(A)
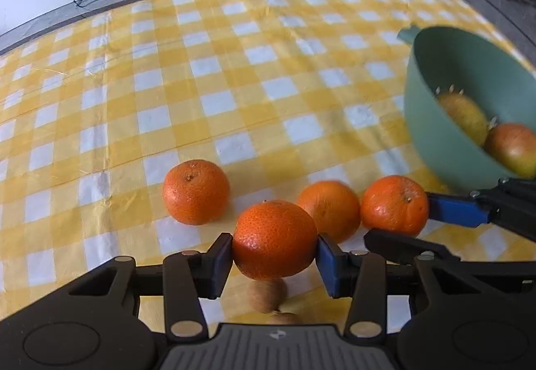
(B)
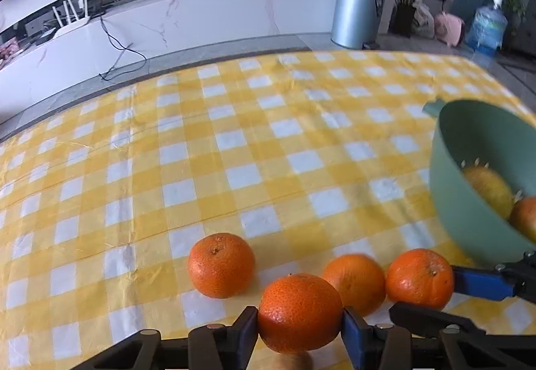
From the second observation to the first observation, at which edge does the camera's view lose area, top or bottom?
top
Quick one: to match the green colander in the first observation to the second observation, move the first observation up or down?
down
